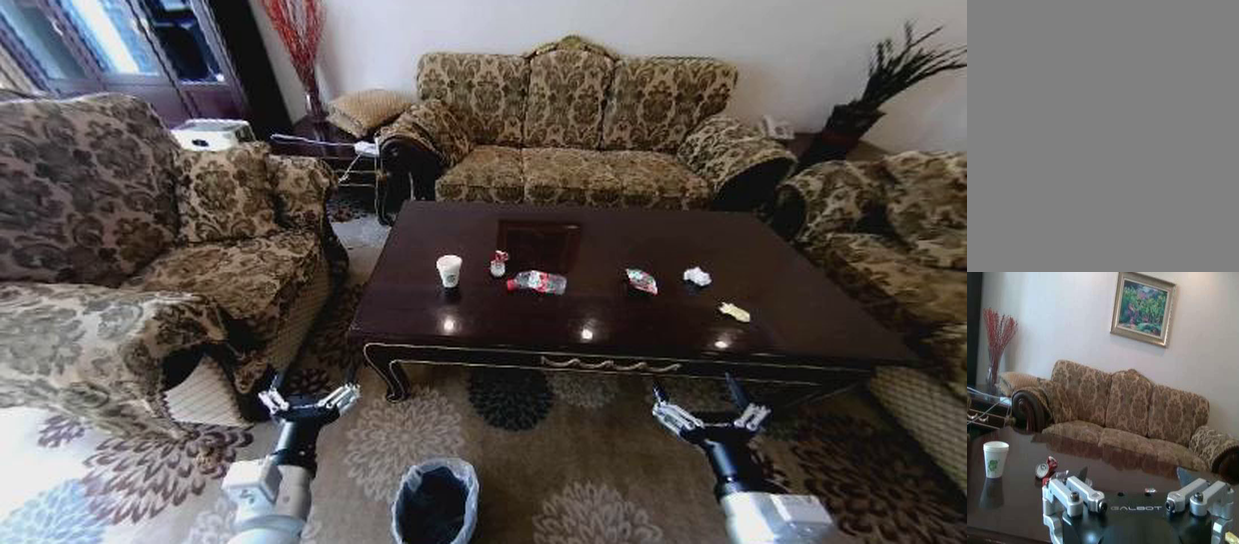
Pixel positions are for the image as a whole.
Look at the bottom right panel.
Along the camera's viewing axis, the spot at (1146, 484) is 0.939 metres out.
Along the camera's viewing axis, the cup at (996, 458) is 0.740 metres out.
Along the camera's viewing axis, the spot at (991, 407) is 1.838 metres out.
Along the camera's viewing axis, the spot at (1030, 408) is 1.769 metres out.
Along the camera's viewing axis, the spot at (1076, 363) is 2.383 metres out.
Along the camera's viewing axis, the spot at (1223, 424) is 2.482 metres out.
